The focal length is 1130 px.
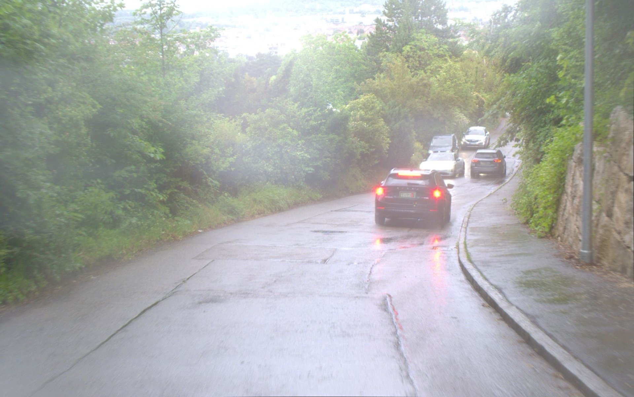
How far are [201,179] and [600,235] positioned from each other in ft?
46.2

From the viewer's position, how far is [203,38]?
104 ft

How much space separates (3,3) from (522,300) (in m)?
6.93

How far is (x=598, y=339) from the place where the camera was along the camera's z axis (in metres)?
9.36

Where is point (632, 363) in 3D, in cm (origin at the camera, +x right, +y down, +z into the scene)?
(227, 120, 810)

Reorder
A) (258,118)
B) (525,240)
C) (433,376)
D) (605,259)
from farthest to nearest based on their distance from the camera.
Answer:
(258,118)
(525,240)
(605,259)
(433,376)

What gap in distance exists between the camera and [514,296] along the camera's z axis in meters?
12.6

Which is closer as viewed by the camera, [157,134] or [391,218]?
[157,134]

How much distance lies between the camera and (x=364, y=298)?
13.9 m

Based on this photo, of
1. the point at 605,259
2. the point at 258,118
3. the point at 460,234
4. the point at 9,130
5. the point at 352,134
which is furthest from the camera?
the point at 352,134

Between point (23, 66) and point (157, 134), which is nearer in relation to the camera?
point (23, 66)

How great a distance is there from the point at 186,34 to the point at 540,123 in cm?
1019

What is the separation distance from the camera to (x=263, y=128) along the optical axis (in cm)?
3492

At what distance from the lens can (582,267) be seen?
15425 millimetres

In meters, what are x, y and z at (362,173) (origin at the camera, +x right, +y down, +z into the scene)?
(1.98, -0.85, 47.31)

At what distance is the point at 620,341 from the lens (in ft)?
29.5

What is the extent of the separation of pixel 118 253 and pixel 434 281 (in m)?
5.04

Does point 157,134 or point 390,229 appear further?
point 390,229

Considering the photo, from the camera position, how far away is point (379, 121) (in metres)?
50.0

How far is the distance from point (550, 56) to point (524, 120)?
1.91m

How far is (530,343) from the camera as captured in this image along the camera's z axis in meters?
10.1

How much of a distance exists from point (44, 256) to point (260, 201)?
56.9 ft

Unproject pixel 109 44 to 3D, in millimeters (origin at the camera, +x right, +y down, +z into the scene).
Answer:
(-3858, -2808, 21300)
